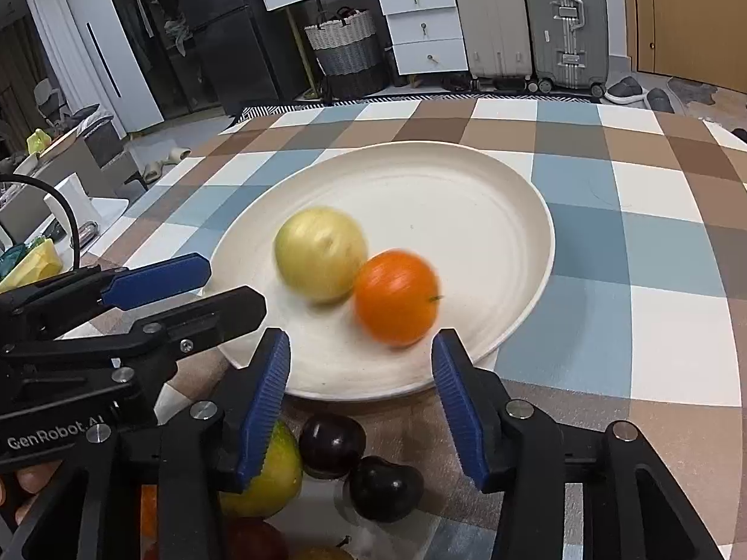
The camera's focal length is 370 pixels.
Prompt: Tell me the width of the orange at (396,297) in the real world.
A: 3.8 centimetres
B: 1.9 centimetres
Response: A

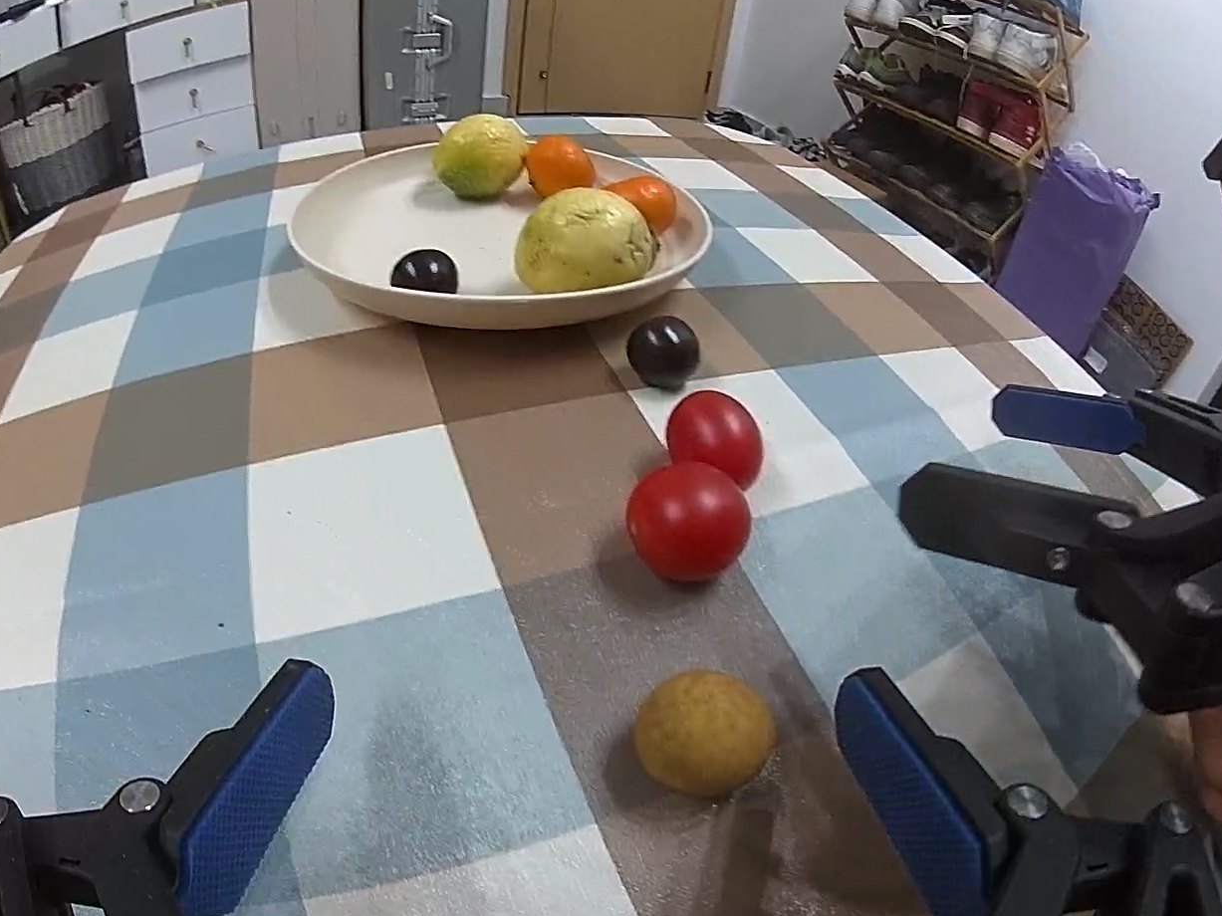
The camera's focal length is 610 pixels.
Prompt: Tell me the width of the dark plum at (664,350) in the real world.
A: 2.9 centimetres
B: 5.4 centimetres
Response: A

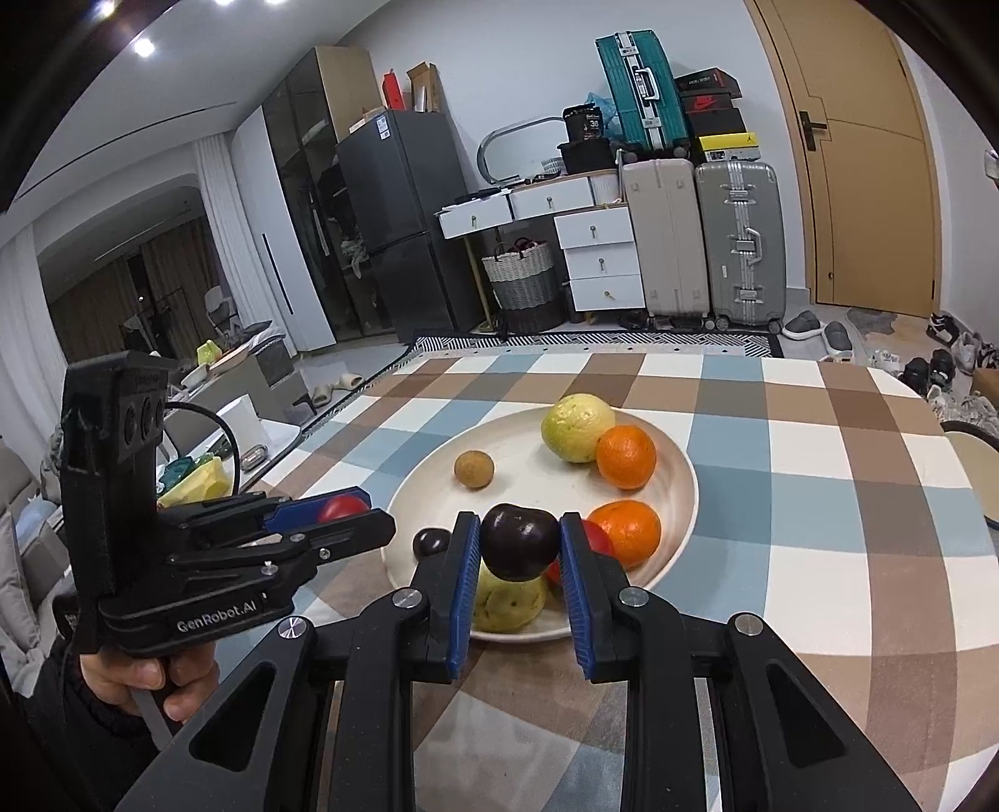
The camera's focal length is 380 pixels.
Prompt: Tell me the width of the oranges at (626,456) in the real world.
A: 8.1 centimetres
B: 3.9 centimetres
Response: B

